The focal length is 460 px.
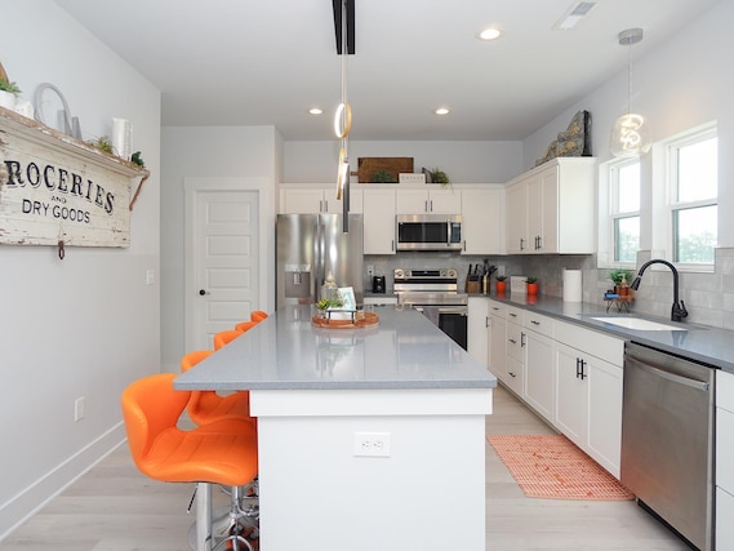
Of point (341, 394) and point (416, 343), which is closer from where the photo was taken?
point (341, 394)

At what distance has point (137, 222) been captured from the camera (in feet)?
11.6

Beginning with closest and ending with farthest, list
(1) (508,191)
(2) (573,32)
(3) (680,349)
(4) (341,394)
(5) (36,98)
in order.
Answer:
(4) (341,394), (3) (680,349), (5) (36,98), (2) (573,32), (1) (508,191)

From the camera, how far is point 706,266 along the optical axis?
2.82m

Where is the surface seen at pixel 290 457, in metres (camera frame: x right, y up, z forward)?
(-0.26, -0.62, 1.57)

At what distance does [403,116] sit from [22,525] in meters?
4.25

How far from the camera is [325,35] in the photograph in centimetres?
300

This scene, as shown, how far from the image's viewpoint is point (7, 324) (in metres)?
2.24

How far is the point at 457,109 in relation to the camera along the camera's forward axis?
445 centimetres

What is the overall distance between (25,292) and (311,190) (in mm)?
3281

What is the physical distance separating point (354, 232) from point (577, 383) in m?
2.77

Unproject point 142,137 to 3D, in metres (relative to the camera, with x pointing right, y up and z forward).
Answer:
(-1.78, 1.09, 3.65)

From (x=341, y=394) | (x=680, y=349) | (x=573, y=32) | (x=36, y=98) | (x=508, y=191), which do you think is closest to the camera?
(x=341, y=394)

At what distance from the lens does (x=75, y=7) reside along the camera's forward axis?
2658 millimetres

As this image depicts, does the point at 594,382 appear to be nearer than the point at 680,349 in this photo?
No

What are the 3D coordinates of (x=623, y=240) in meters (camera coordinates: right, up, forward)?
(2.07, 0.28, 3.75)

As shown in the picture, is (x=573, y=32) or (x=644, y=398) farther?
(x=573, y=32)

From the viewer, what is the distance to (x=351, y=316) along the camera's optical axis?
8.78ft

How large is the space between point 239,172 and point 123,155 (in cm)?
198

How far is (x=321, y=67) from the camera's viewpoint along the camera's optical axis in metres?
3.49

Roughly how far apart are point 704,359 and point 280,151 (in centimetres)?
459

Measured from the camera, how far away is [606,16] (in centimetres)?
276

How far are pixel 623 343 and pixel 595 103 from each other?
242 centimetres
